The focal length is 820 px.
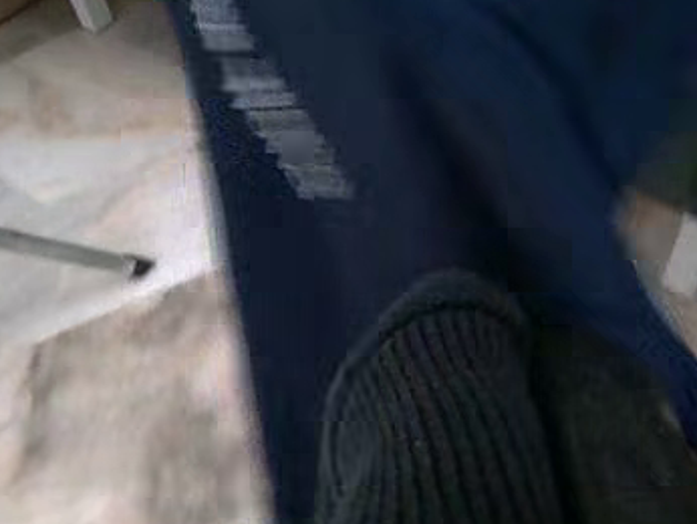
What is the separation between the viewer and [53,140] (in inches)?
46.10

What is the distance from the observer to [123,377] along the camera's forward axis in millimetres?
904

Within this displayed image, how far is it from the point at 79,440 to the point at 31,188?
0.406m

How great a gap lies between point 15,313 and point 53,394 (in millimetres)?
135

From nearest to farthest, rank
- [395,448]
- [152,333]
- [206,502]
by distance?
[395,448] → [206,502] → [152,333]

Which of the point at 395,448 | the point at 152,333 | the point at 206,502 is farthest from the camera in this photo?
the point at 152,333

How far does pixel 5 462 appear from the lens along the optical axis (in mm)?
855

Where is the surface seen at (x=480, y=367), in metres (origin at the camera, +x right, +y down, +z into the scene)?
(0.011, 0.009, 0.067)

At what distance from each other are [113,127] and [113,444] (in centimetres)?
50.4

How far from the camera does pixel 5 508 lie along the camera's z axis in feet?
2.695

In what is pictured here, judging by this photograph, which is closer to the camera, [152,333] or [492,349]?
[492,349]

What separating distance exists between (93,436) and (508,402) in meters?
0.865

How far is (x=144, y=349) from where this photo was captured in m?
0.924

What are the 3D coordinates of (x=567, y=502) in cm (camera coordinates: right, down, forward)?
(1.7, 1.9, 6.3)

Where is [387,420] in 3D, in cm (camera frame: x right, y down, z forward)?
(0.3, 1.3, 6.5)

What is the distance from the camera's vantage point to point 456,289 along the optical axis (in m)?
0.075

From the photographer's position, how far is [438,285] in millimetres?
79

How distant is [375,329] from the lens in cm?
7.6

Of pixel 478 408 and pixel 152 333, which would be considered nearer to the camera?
pixel 478 408

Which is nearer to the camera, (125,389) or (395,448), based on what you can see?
(395,448)

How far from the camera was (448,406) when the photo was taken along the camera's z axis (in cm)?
6.3

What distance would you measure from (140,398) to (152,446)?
0.063m
